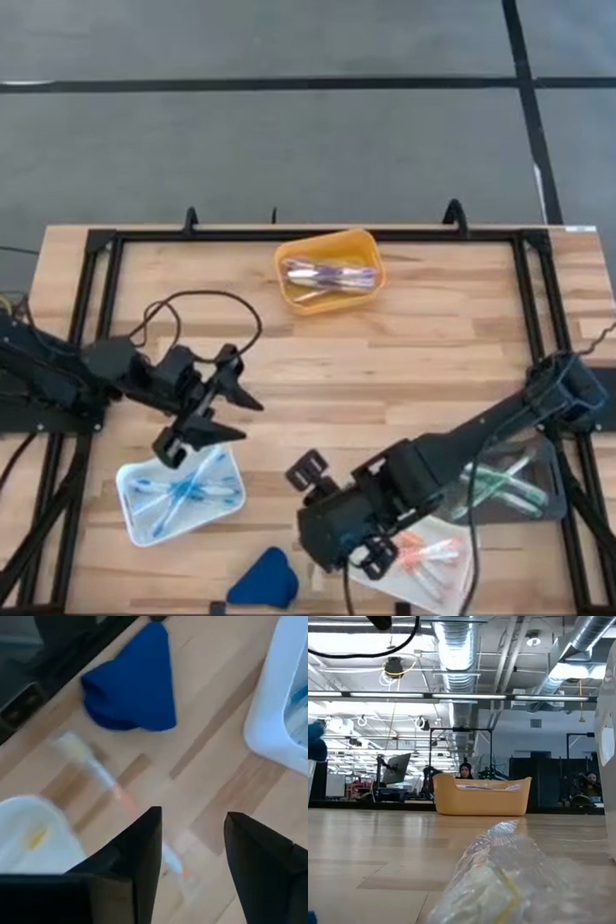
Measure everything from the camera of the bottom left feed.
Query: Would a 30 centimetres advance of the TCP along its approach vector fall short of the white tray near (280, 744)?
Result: no
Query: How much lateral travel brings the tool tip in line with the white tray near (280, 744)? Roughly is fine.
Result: right 9 centimetres
